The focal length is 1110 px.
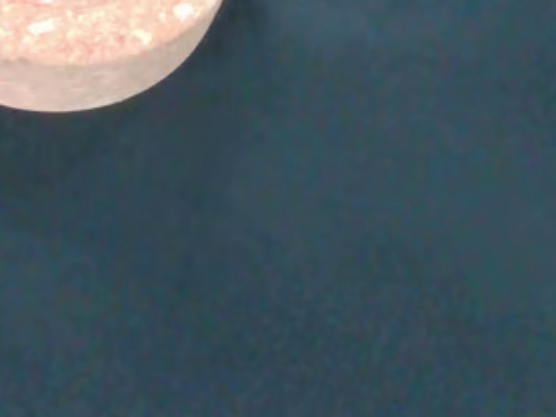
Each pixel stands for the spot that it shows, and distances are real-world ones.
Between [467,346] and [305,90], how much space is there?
0.066 meters

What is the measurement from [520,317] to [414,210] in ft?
0.107

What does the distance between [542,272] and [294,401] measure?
0.065m

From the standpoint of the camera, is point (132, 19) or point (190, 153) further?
point (190, 153)

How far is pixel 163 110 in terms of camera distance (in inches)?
9.34

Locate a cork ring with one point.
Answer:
(48, 22)

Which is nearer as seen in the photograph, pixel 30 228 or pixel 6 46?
pixel 6 46

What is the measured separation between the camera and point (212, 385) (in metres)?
0.225

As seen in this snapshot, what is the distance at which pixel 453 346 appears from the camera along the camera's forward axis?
242 mm

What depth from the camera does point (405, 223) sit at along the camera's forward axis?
24.6 centimetres

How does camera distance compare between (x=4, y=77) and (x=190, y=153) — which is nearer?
(x=4, y=77)

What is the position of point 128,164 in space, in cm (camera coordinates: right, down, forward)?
(-3.1, -0.9, 23.2)

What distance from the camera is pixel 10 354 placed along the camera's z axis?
0.216 meters

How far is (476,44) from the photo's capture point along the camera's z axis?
262 mm

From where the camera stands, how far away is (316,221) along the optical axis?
0.240m

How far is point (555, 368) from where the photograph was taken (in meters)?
0.247

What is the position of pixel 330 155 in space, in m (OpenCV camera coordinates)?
(0.012, -0.012, 0.245)
